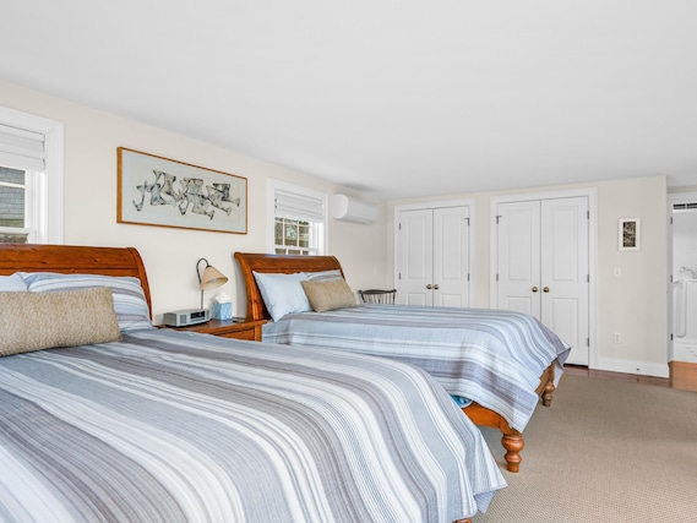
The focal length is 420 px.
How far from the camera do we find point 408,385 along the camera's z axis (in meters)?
1.56

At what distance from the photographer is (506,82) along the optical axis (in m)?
2.38

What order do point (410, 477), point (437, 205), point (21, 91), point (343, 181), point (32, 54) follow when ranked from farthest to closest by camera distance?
point (437, 205)
point (343, 181)
point (21, 91)
point (32, 54)
point (410, 477)

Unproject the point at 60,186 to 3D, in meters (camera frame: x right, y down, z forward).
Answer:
(-1.80, -0.47, 2.61)

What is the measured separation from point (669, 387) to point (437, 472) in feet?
13.0

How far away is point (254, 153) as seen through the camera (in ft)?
12.6

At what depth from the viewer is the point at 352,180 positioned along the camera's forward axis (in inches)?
195

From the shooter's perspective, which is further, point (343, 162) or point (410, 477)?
point (343, 162)

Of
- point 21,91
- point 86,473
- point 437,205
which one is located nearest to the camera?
point 86,473

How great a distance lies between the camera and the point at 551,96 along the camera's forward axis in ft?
8.37

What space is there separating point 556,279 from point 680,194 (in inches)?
68.9

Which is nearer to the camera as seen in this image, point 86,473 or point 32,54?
point 86,473

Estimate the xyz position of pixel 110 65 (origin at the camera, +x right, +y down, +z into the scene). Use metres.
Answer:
(-1.26, -1.04, 2.21)

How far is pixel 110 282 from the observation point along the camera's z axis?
8.03 ft

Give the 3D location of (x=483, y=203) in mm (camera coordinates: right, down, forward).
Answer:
(1796, -769, 5646)

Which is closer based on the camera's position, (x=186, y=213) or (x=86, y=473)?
(x=86, y=473)

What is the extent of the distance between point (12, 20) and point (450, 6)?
73.1 inches

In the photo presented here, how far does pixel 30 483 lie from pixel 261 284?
289cm

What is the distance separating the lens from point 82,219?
8.95ft

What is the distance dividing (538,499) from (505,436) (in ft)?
1.27

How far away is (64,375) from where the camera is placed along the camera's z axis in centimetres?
146

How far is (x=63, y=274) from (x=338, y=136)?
6.95 ft

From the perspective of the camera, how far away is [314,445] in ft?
3.50
